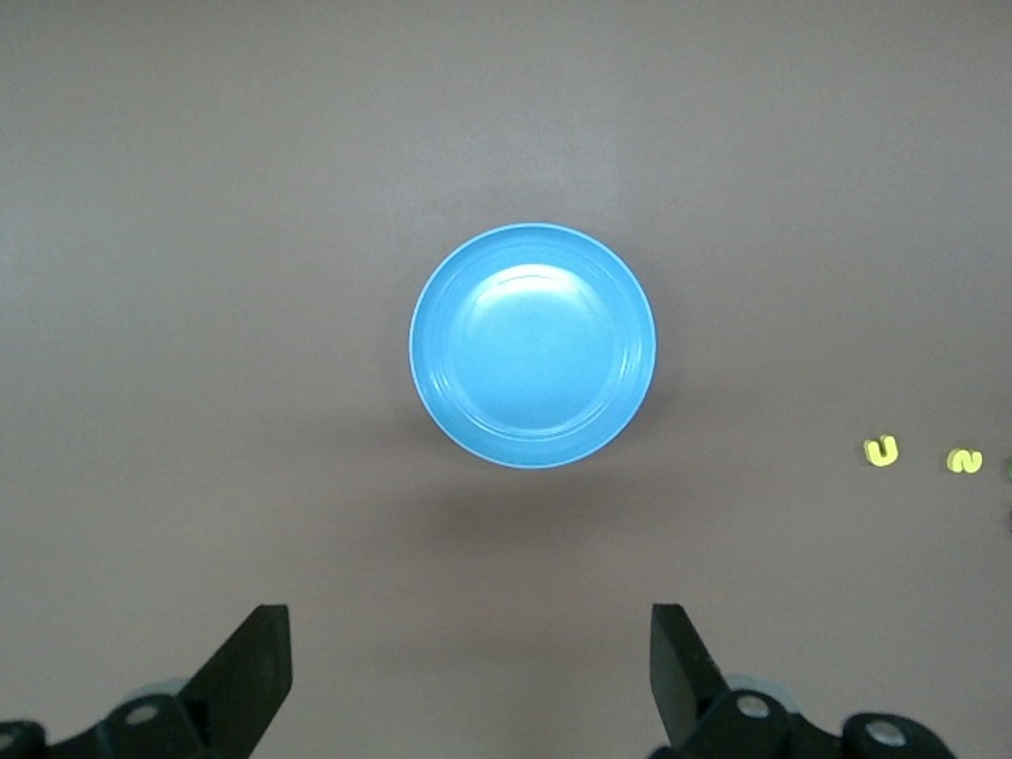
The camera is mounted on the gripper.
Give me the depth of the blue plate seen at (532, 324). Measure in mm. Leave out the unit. 507
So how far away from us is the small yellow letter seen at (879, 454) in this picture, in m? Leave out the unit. 0.523
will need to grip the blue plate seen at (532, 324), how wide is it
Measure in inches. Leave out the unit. 7.7
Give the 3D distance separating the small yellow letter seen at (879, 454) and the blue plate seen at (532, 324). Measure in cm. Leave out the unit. 32.0
